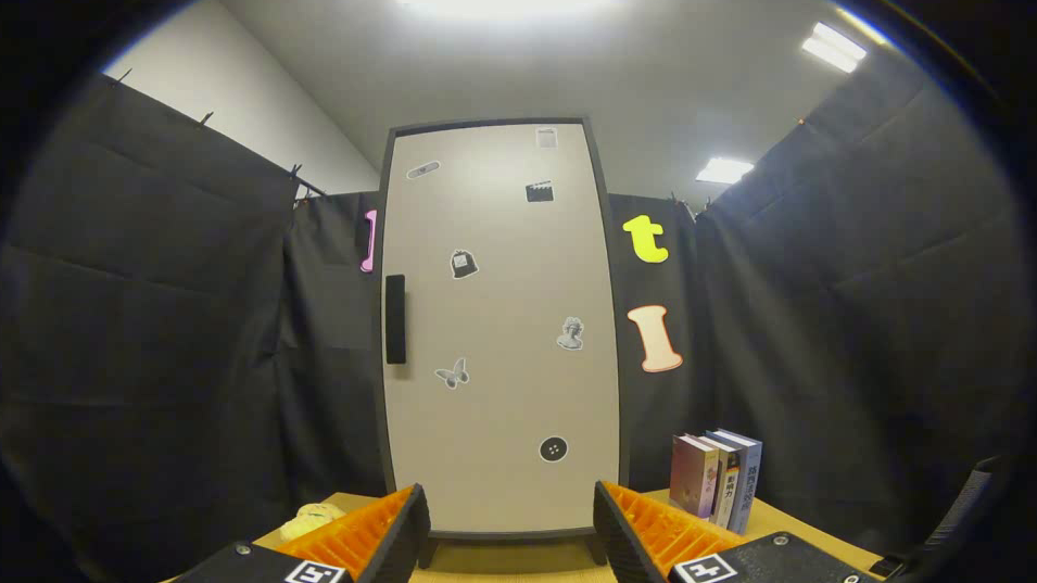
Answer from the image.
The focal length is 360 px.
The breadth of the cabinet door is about 333 mm.
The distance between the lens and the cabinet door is 502 mm.
